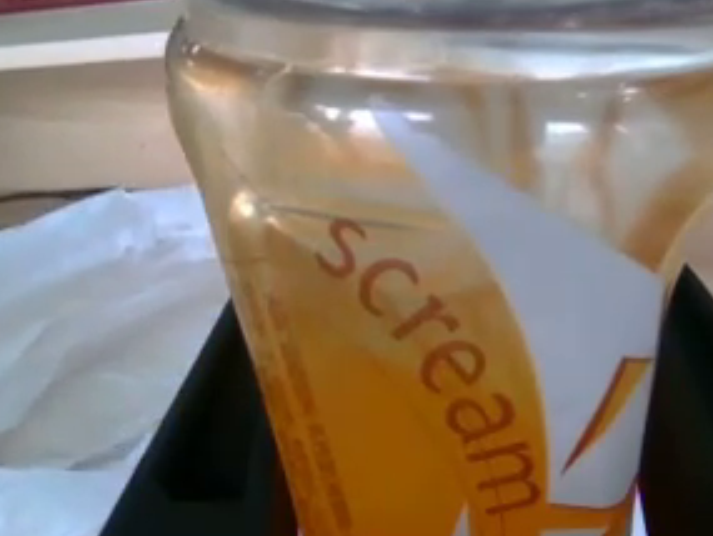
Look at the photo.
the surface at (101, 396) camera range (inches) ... 17.3
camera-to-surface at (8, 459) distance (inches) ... 16.0
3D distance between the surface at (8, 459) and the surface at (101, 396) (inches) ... 2.2
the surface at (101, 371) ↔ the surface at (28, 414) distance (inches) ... 1.7
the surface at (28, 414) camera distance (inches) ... 17.3
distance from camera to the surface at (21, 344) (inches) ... 18.1
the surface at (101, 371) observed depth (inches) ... 18.3
